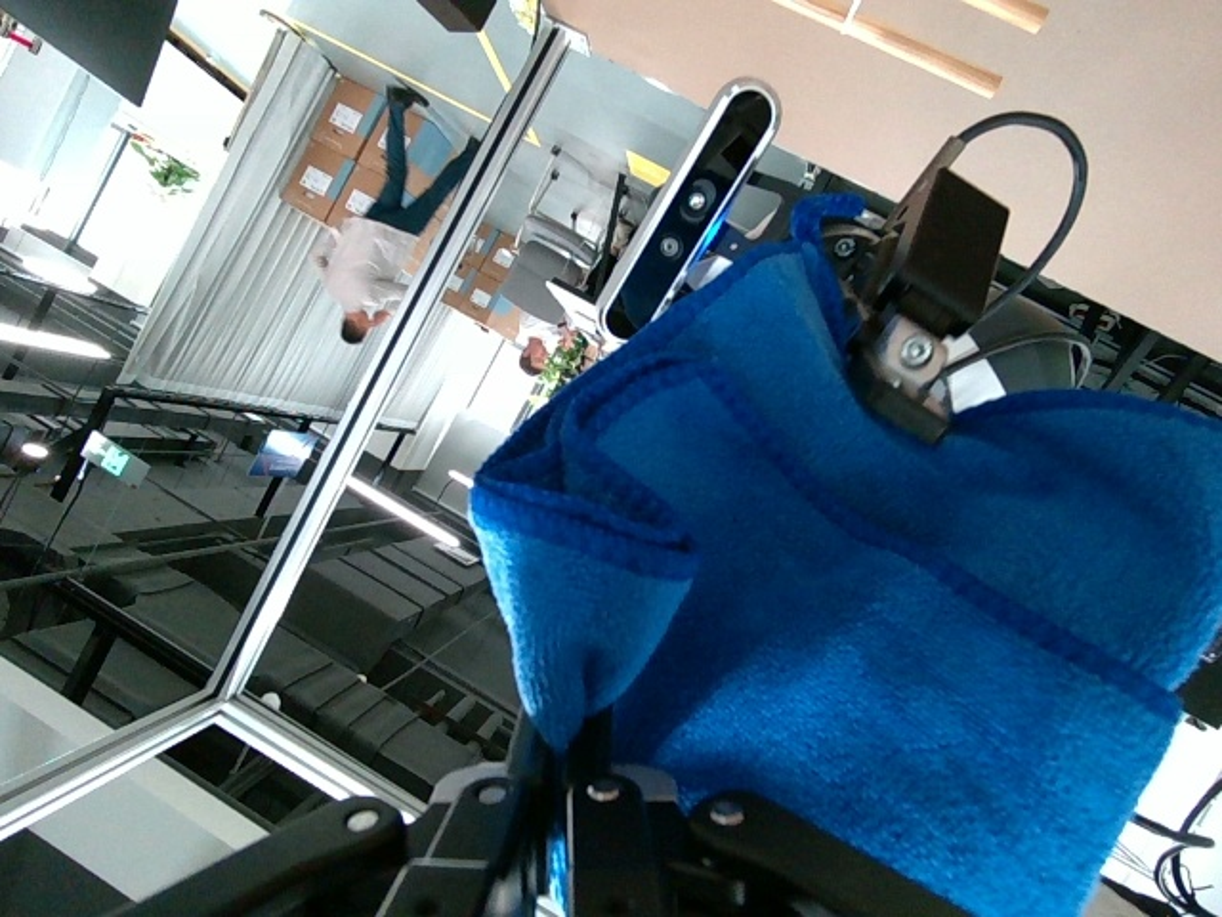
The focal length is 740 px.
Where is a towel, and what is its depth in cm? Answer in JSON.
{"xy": [860, 631], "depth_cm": 15.6}
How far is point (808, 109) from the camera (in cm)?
93.9
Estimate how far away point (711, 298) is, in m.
0.184
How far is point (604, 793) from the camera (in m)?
0.115
